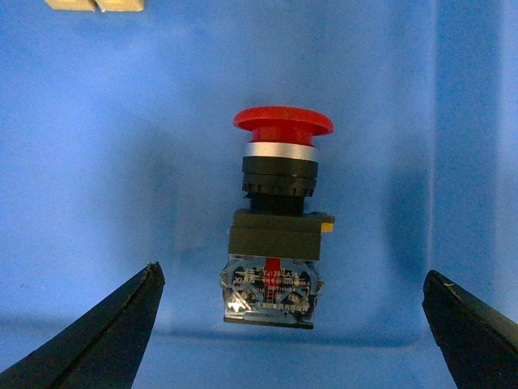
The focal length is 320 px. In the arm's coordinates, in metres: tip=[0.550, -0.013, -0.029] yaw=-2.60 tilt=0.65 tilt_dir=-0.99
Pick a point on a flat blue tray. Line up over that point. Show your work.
Flat blue tray: at (96, 162)
Where the gripper would land: (284, 264)
Error right in the image ≈ -0.084 m
Error up in the image ≈ 0.041 m
Image right, in the arm's axes = (cos(yaw), sin(yaw)) = (cos(-2.60), sin(-2.60)) = (-0.857, -0.516)
Image up, in the arm's axes = (-sin(yaw), cos(yaw)) = (0.516, -0.857)
Move = error right · image right + error up · image up = -0.084 · (-0.857, -0.516) + 0.041 · (0.516, -0.857) = (0.093, 0.008) m
Target = tip + move = (0.550, -0.013) + (0.093, 0.008) = (0.643, -0.005) m
Distance to move = √(0.093² + 0.008²) = 0.093 m
Lined up before moving (within 0.02 m)? 0.093 ≥ 0.02, so no
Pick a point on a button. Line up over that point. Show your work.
Button: at (278, 223)
Where the gripper would land: (284, 264)
Error right in the image ≈ -0.002 m
Error up in the image ≈ 0.014 m
Image right, in the arm's axes = (cos(yaw), sin(yaw)) = (cos(-2.60), sin(-2.60)) = (-0.857, -0.516)
Image up, in the arm's axes = (-sin(yaw), cos(yaw)) = (0.516, -0.857)
Move = error right · image right + error up · image up = -0.002 · (-0.857, -0.516) + 0.014 · (0.516, -0.857) = (0.009, -0.011) m
Target = tip + move = (0.550, -0.013) + (0.009, -0.011) = (0.559, -0.024) m
Distance to move = √(0.009² + (-0.011)²) = 0.014 m
Lined up before moving (within 0.02 m)? 0.014 < 0.02, so yes
